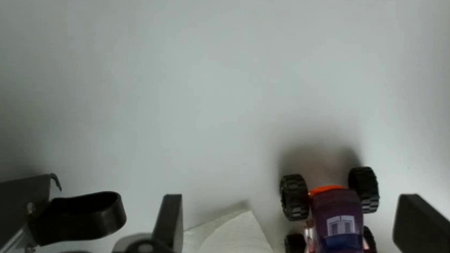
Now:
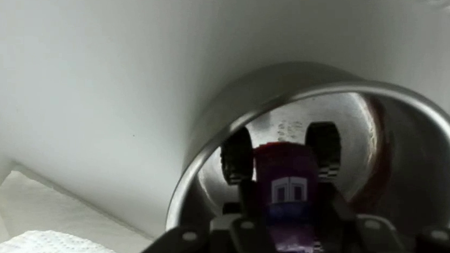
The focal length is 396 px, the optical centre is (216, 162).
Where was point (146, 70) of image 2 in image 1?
[425, 96]
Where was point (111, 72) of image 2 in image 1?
[390, 106]
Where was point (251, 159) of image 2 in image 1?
moved
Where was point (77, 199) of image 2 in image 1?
hidden
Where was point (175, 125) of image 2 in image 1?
out of view
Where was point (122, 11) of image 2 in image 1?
[402, 43]
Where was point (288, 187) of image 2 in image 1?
moved
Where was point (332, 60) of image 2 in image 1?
out of view
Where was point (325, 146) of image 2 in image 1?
moved
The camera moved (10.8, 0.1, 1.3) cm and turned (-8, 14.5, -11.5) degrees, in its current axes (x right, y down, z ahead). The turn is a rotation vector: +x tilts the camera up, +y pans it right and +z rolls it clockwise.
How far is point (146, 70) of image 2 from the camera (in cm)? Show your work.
Same point in image 1: (425, 96)
Lens distortion: small
Without the rotation = (425, 96) rotated by (8, -14.5, 11.5) degrees = (327, 78)
Parallax in x = 327 - 146 = 181 px
Pixels from centre = 327 - 216 = 111 px
Depth = (focal length × move right - pixels from centre × move ahead) / parallax = (396 × 10.8 - 111 × 1.3) / 181 = (4276.8 - 144.3) / 181 = 4132.5 / 181 = 22.8 cm
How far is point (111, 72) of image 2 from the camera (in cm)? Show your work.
Same point in image 1: (390, 106)
Lens distortion: small
Without the rotation = (390, 106) rotated by (8, -14.5, 11.5) degrees = (296, 79)
Parallax in x = 296 - 111 = 185 px
Pixels from centre = 296 - 216 = 80 px
Depth = (focal length × move right - pixels from centre × move ahead) / parallax = (396 × 10.8 - 80 × 1.3) / 185 = (4276.8 - 104) / 185 = 4172.8 / 185 = 22.6 cm
